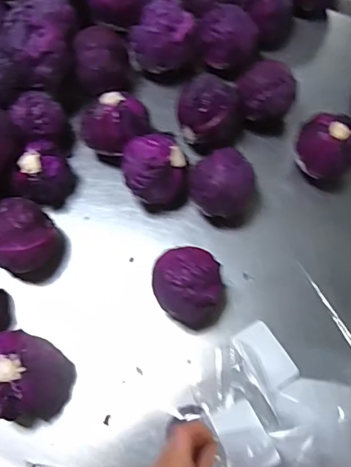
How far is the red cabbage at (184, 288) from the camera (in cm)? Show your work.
Endpoints: (190, 246), (191, 330)
Physical size ≈ 12.6 cm
Size in pixels = √((191 - 190)² + (330 - 246)²) = 84 px
Focal length ≈ 450 px
Distance from the camera = focal length × physical size / size in pixels = 450 × 12.6 / 84 = 67.5 cm
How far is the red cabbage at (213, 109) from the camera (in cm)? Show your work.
Endpoints: (205, 73), (205, 153)
Physical size ≈ 13.8 cm
Size in pixels = 153 - 73 = 80 px
Distance from the camera = focal length × physical size / size in pixels = 450 × 13.8 / 80 = 77.6 cm
